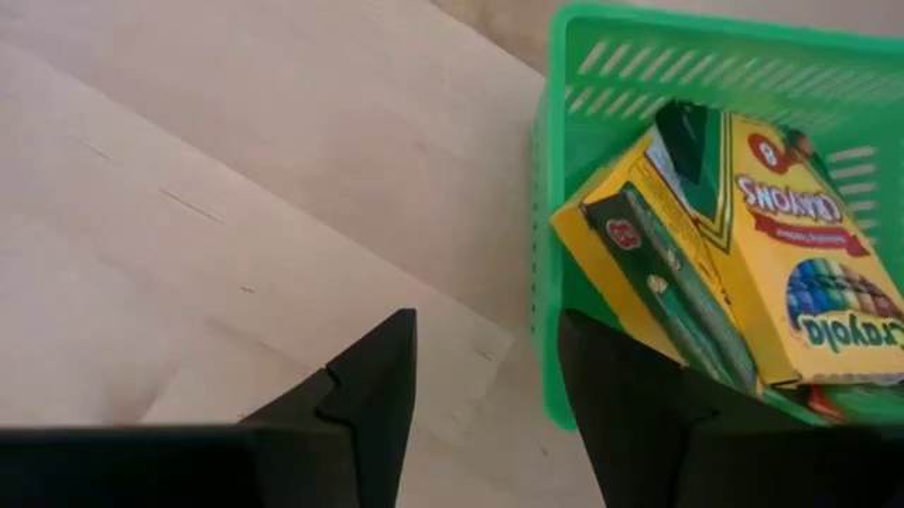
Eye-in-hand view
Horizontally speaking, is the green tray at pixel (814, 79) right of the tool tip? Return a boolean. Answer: true
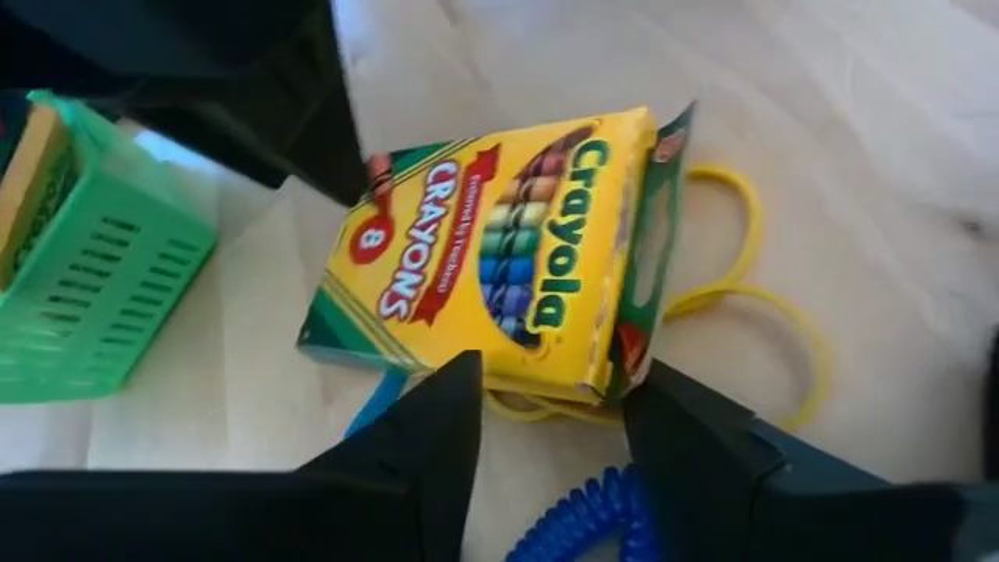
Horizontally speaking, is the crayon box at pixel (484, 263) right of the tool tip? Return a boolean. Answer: false
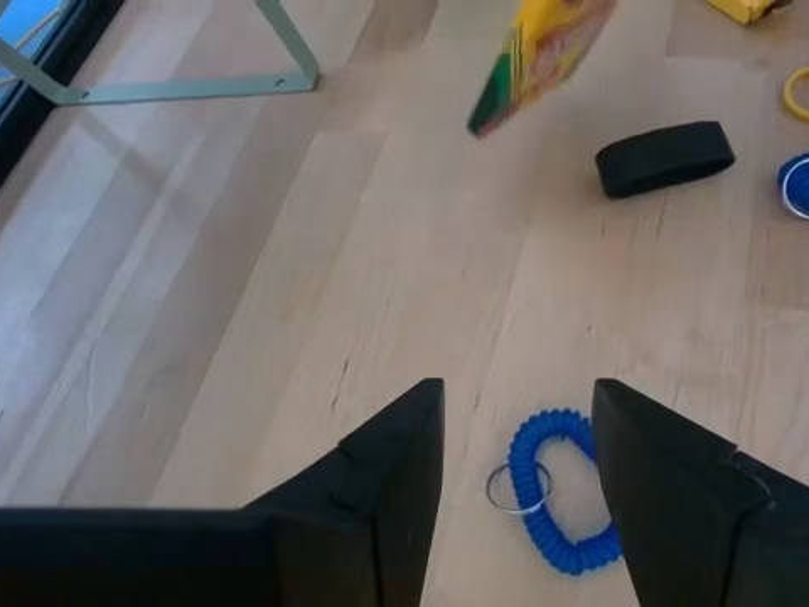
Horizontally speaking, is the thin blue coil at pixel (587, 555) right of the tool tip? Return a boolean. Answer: true
